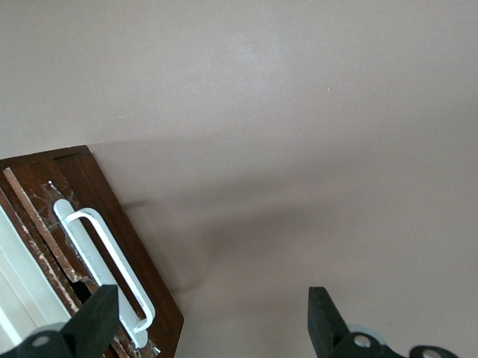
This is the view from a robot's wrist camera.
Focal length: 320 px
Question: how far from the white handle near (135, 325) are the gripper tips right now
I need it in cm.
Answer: 28.4

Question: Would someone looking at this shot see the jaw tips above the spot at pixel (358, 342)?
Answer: yes

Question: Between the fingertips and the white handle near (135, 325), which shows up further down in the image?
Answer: the white handle near (135, 325)

